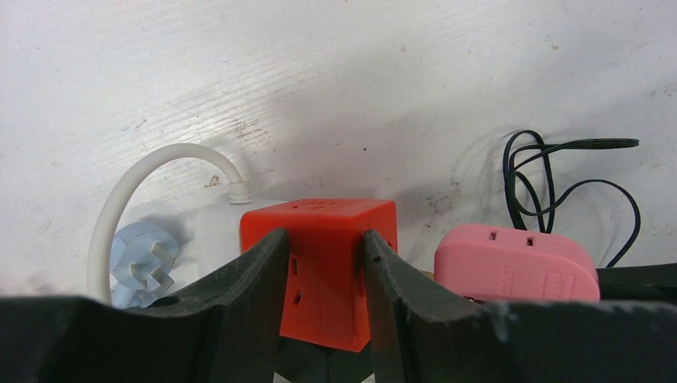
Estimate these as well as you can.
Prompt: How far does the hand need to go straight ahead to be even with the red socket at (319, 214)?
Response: 0.2 in.

